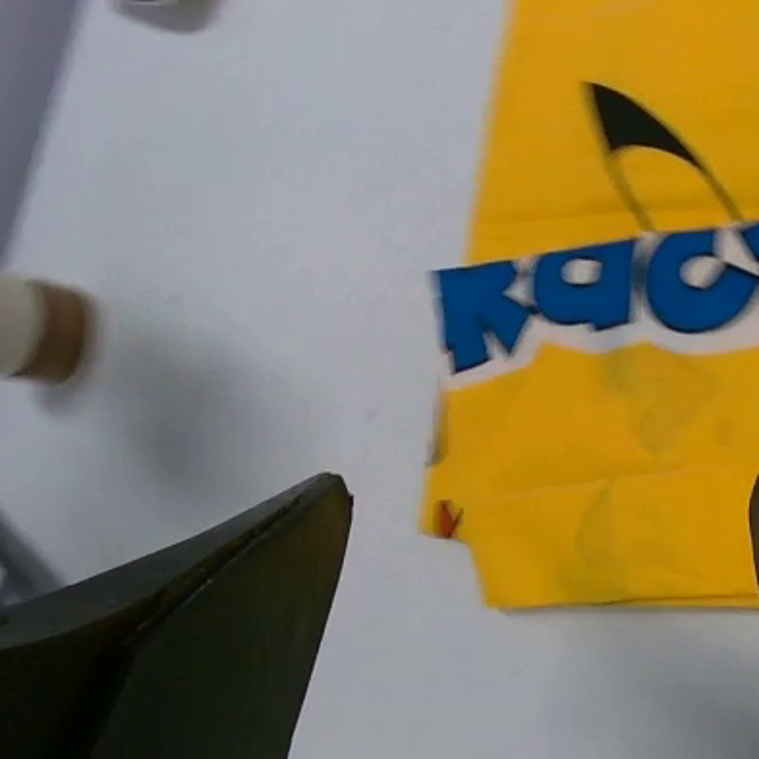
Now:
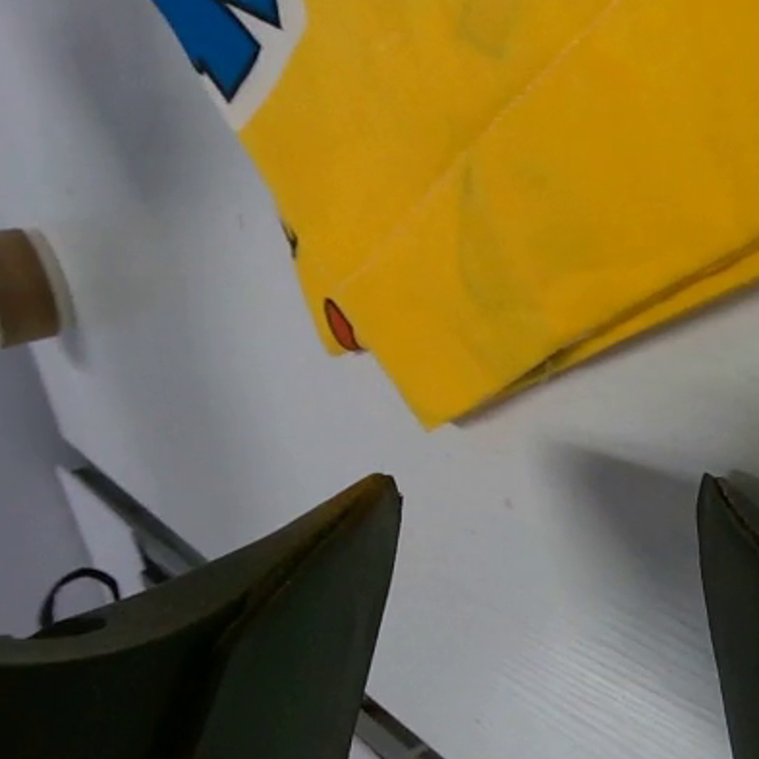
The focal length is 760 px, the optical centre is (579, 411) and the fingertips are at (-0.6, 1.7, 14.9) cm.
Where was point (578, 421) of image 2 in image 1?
[613, 641]
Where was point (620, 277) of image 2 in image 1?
[688, 581]
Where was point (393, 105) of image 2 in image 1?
[568, 433]
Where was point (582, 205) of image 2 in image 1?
[676, 539]
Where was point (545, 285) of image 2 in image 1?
[635, 566]
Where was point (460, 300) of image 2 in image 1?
[573, 550]
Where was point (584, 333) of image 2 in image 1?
[650, 598]
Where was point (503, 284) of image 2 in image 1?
[606, 554]
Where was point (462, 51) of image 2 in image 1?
[629, 436]
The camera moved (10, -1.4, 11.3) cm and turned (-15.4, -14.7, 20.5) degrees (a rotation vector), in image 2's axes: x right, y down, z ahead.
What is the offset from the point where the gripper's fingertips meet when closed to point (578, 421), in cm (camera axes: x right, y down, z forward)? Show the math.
Same point in image 1: (613, 641)
Lens distortion: small
Without the rotation = (613, 641) rotated by (15.4, 14.7, -20.5) degrees = (851, 378)
Parallax in x = 851 - 578 = 273 px
Pixels from centre = 851 - 579 = 272 px
Depth = (focal length × move right - pixels from centre × move ahead) / parallax = (760 × 10 - 272 × 11.3) / 273 = (7600 - 3073.6) / 273 = 4526.4 / 273 = 16.6 cm
Right of the camera = (x - centre x) × depth / focal length = (578 - 579) × 16.6 / 760 = 0.0 cm
Down from the camera = (y - centre y) × depth / focal length = (421 - 411) × 16.6 / 760 = 0.2 cm
Offset = (right, down, depth) - fingertips = (0.0, 0.2, 16.6) - (-0.6, 1.7, 14.9) = (0.6, -1.5, 1.7) cm
Between the fingers? no
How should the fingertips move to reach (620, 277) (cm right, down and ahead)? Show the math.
Same point in image 1: (688, 581)
Lens distortion: small
Without the rotation = (688, 581) rotated by (15.4, 14.7, -20.5) degrees = (913, 294)
Parallax in x = 913 - 620 = 293 px
Pixels from centre = 913 - 579 = 334 px
Depth = (focal length × move right - pixels from centre × move ahead) / parallax = (760 × 10 - 334 × 11.3) / 293 = (7600 - 3774.2) / 293 = 3825.8 / 293 = 13.1 cm
Right of the camera = (x - centre x) × depth / focal length = (620 - 579) × 13.1 / 760 = 0.7 cm
Down from the camera = (y - centre y) × depth / focal length = (277 - 411) × 13.1 / 760 = -2.3 cm
Offset = (right, down, depth) - fingertips = (0.7, -2.3, 13.1) - (-0.6, 1.7, 14.9) = (1.3, -4.0, -1.8) cm
Between the fingers? no
